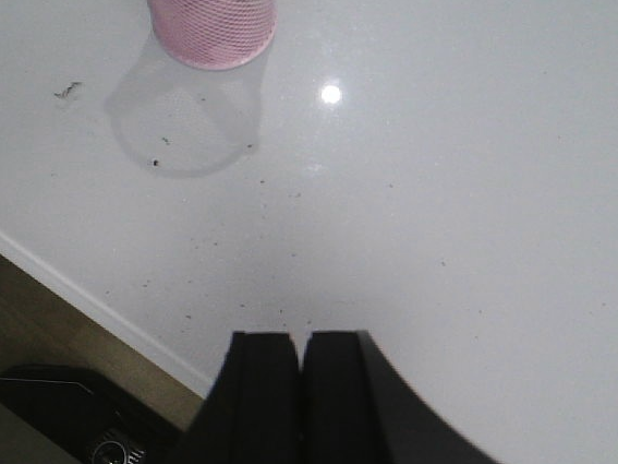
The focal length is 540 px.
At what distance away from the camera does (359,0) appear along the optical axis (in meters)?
0.374

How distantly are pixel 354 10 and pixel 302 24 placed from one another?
3.8cm

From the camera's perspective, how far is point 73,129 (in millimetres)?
328

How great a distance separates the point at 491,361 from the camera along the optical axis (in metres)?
0.302

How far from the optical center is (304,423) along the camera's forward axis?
90 mm

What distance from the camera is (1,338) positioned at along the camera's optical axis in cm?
101.8

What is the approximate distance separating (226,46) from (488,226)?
193 mm

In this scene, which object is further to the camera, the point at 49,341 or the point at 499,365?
the point at 49,341

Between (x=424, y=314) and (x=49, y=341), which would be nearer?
(x=424, y=314)

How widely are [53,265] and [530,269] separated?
0.274 m

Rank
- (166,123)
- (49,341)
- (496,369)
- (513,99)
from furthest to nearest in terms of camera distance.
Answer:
(49,341) → (513,99) → (166,123) → (496,369)

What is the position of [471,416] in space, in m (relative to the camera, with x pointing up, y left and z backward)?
(-0.098, -0.086, -0.292)

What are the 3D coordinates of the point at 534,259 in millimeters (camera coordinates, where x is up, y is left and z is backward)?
(-16, -133, -323)

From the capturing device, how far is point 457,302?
1.021 ft

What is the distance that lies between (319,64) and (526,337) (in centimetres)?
21.0

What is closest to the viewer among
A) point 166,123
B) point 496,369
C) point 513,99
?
point 496,369

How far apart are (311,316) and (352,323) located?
0.078ft

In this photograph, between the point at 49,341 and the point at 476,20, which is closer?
the point at 476,20

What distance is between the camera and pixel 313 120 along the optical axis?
34.2cm

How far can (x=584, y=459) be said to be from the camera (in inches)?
11.41

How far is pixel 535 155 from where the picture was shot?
34.5 cm

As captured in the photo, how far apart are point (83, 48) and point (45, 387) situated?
79.6cm

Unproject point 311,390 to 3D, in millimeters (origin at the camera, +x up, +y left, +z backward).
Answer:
(-28, 0, -97)
